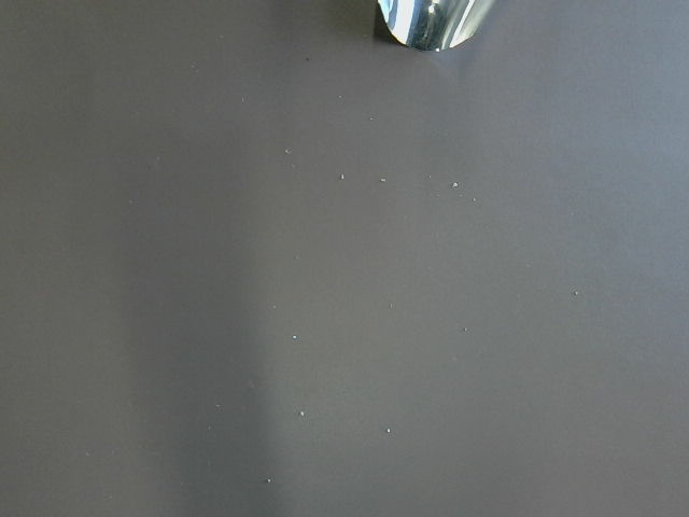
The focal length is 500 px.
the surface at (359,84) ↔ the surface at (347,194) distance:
7.6cm
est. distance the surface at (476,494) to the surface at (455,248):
19.2cm
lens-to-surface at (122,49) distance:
33.7cm
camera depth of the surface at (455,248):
36.1cm
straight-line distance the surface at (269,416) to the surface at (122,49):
27.8cm
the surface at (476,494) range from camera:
38.3cm
